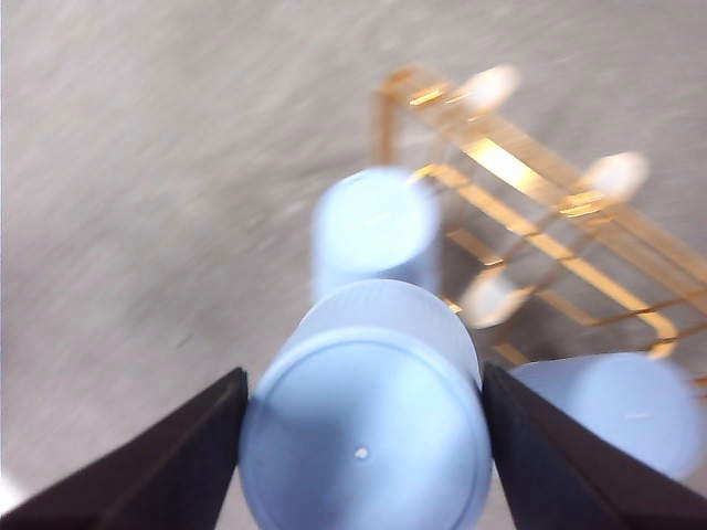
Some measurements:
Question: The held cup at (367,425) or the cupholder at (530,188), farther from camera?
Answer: I think the cupholder.

